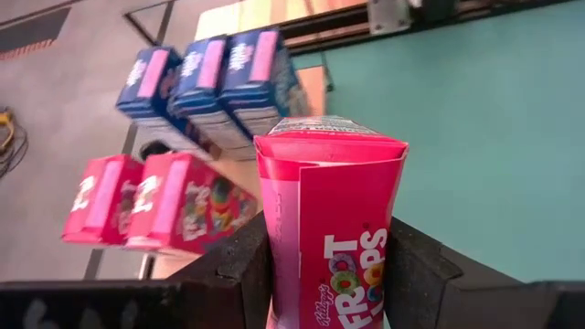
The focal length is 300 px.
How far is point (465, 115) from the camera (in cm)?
34.0
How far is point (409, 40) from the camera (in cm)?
40.3
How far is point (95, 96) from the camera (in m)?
2.018
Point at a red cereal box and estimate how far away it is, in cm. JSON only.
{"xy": [330, 164], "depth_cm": 7.2}
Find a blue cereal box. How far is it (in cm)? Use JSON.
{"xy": [262, 94], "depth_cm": 23.4}
